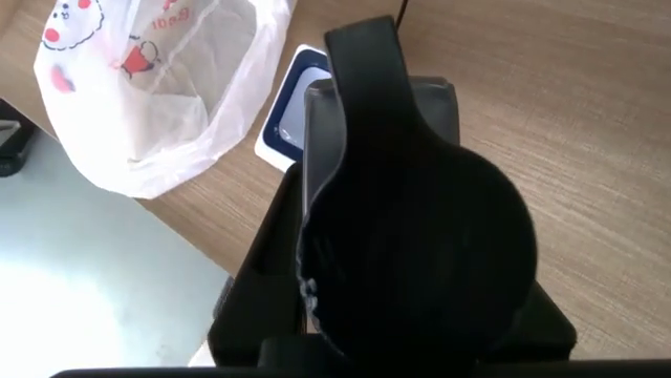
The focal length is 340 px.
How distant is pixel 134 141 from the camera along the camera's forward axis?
389 millimetres

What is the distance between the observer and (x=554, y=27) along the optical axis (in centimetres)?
29.4

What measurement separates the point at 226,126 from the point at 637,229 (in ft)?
1.136

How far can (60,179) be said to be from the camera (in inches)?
61.06

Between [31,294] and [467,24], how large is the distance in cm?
195.6

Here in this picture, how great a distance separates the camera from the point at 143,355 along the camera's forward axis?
4.162 feet

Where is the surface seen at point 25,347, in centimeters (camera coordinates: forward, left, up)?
(144.1, 131.0, -67.1)

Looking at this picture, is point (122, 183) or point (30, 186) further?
point (30, 186)

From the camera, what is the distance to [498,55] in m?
0.305

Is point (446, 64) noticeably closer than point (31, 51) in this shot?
Yes

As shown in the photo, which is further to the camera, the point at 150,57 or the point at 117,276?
the point at 117,276

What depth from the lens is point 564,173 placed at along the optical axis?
275mm

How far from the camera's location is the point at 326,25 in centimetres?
36.3

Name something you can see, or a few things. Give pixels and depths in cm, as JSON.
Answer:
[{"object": "scanner", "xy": [291, 113], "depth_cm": 29.4}, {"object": "shopping bag", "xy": [157, 84], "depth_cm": 42.3}]

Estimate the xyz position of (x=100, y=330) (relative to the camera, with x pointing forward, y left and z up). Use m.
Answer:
(1.345, 0.931, -0.562)

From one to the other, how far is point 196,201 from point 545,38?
37.7 cm

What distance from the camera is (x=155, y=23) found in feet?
1.389

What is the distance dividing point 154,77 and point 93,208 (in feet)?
4.384
